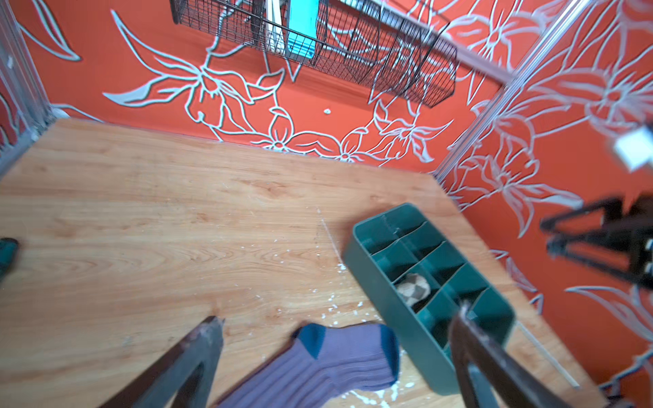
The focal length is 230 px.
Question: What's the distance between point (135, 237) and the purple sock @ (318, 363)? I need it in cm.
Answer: 35.2 cm

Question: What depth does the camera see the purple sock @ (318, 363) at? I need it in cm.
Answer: 34.3 cm

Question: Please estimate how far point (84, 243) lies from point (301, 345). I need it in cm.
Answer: 36.0 cm

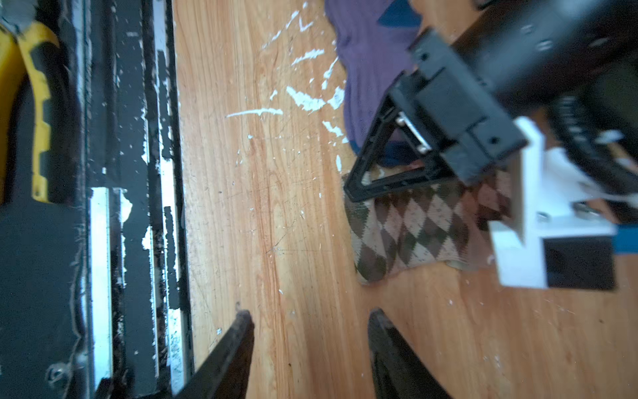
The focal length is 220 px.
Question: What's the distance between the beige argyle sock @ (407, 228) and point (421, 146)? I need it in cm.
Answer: 10.2 cm

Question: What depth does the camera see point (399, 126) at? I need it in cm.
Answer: 14.3 cm

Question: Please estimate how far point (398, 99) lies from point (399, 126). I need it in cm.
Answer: 1.8 cm

